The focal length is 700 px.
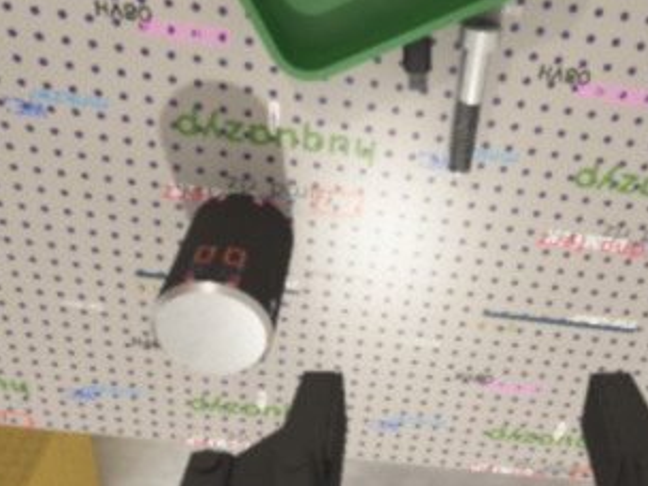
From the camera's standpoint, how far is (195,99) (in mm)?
461

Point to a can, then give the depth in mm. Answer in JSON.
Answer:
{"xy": [224, 284], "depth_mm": 410}

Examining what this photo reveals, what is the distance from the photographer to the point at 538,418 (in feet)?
1.976

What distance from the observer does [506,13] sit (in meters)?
0.409

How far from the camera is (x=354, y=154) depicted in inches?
18.58

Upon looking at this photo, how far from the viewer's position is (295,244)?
0.518m

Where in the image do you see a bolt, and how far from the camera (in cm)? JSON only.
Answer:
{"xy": [472, 88], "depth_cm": 41.6}

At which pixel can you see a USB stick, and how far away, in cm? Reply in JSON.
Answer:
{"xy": [416, 62], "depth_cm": 42.1}

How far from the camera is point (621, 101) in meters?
0.431
